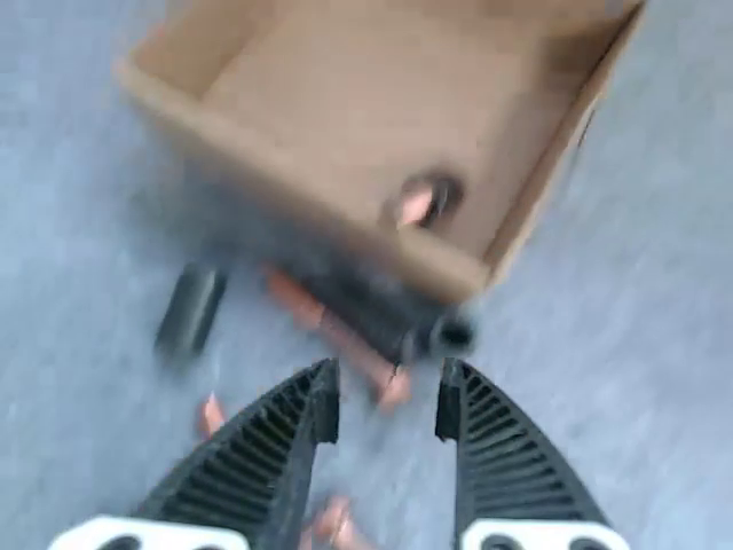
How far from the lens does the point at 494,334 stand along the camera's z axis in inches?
8.36

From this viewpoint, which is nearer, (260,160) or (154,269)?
(260,160)

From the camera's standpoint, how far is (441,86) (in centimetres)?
23.9

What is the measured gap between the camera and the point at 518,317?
214mm

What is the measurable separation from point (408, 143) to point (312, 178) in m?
0.075

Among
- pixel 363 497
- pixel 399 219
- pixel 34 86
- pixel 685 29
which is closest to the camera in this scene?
pixel 399 219

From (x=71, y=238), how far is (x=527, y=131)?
202mm

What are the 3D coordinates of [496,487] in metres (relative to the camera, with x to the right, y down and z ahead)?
(0.019, 0.035, 0.084)

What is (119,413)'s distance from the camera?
7.86 inches

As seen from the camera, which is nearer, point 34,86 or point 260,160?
point 260,160

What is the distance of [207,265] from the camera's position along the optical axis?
21.4cm

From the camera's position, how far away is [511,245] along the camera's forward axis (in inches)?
6.73

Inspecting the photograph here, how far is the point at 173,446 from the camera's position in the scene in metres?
0.198

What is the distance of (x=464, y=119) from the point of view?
0.235m

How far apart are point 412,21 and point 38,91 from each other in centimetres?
17.4

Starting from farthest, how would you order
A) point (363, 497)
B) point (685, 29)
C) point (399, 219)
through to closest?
point (685, 29), point (363, 497), point (399, 219)

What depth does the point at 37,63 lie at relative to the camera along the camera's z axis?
0.769 ft

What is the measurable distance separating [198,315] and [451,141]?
13.1 cm

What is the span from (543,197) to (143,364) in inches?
6.43

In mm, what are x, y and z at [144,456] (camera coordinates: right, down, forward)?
(-89, 69, 197)

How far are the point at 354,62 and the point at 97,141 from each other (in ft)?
0.390

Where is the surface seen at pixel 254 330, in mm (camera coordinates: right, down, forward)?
(-51, 22, 209)

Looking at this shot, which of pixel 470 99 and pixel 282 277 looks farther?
pixel 470 99
